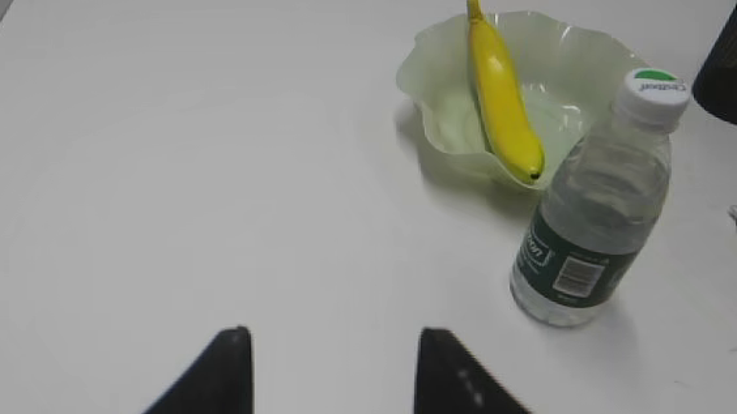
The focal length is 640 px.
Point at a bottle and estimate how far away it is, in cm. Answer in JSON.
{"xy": [599, 209], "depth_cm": 34.3}
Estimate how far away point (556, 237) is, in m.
0.36
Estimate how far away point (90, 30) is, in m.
0.63
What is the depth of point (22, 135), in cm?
51.9
